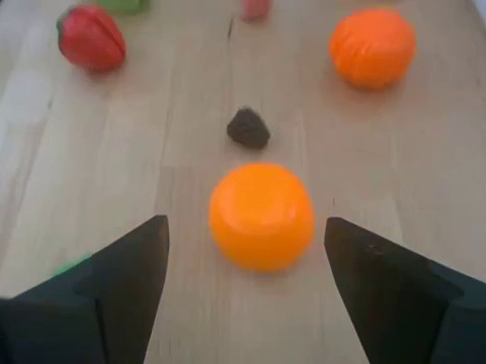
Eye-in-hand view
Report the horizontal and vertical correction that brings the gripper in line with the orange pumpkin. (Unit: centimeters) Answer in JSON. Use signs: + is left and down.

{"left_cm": -8.0, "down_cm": -6.1}

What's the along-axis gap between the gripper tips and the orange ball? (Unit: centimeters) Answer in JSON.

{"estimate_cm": 3.4}

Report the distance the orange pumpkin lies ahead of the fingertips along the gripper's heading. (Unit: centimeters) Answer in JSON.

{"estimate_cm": 11.6}

